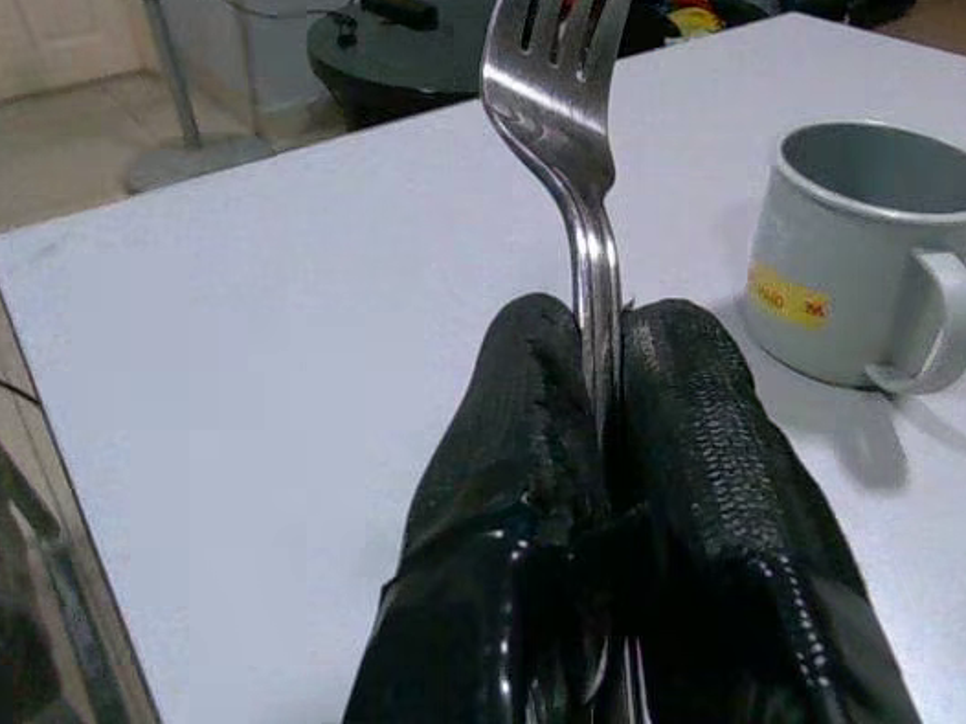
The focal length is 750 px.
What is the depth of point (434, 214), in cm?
41.8
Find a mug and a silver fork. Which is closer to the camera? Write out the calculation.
Mug: at (864, 256), depth ≈ 26.7 cm
Silver fork: at (575, 79), depth ≈ 12.5 cm
Comparison: 12.5 < 26.7
Closer: silver fork
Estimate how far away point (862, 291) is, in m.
0.274
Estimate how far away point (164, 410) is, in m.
0.297
